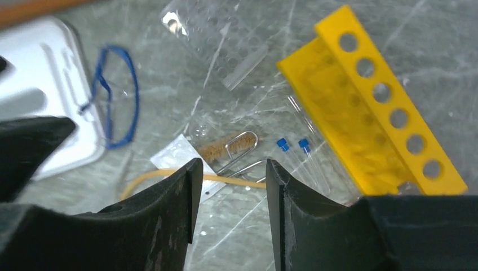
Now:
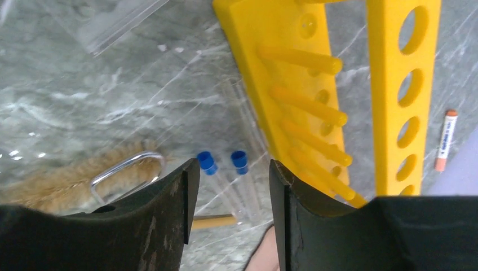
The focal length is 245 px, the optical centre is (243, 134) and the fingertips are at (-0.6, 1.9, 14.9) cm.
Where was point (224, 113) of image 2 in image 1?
[290, 116]
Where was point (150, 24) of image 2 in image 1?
[249, 78]
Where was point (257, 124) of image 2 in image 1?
[312, 122]
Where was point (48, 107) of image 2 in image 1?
[213, 116]
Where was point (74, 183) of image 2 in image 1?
[220, 147]
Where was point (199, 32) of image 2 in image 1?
[271, 77]
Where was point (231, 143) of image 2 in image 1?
[298, 134]
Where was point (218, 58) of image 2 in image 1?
[282, 87]
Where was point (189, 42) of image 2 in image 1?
[266, 83]
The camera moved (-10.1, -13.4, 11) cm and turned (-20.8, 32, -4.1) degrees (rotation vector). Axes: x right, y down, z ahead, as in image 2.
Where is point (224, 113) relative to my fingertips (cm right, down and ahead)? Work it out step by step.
Match in image 1: (290, 116)
Lens distortion: small
Corrected for the turn = (290, 116) rotated by (20.8, -32, 4.1) degrees = (149, 12)
Shift in y = 12 − 113 = -101 px
Pixels from centre = 12 − 134 = -122 px
Depth = (focal length × move down − pixels from centre × move ahead) / shift = (245 × (-13.4) − (-122) × 11) / (-101) = (-3283 − (-1342)) / (-101) = -1941 / (-101) = 19.2 cm
Right of the camera = (x − centre x) × depth / focal length = (224 − 243) × 19.2 / 245 = -1.5 cm
Down from the camera = (y − centre y) × depth / focal length = (113 − 134) × 19.2 / 245 = -1.6 cm
From the fingertips = (right, down, depth) − fingertips = (-1.5, -1.6, 19.2) − (-0.6, 1.9, 14.9) = (-0.9, -3.5, 4.3) cm
Between the fingers? no
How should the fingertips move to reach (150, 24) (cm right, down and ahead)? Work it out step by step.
Match in image 1: (249, 78)
Lens distortion: small
Corrected for the turn = (249, 78) rotated by (20.8, -32, 4.1) degrees = (92, -58)
Shift in y = -58 − 24 = -82 px
Pixels from centre = -58 − 134 = -192 px
Depth = (focal length × move down − pixels from centre × move ahead) / shift = (245 × (-13.4) − (-192) × 11) / (-82) = (-3283 − (-2112)) / (-82) = -1171 / (-82) = 14.3 cm
Right of the camera = (x − centre x) × depth / focal length = (150 − 243) × 14.3 / 245 = -5.4 cm
Down from the camera = (y − centre y) × depth / focal length = (24 − 134) × 14.3 / 245 = -6.4 cm
From the fingertips = (right, down, depth) − fingertips = (-5.4, -6.4, 14.3) − (-0.6, 1.9, 14.9) = (-4.8, -8.3, -0.6) cm
Between the fingers? no
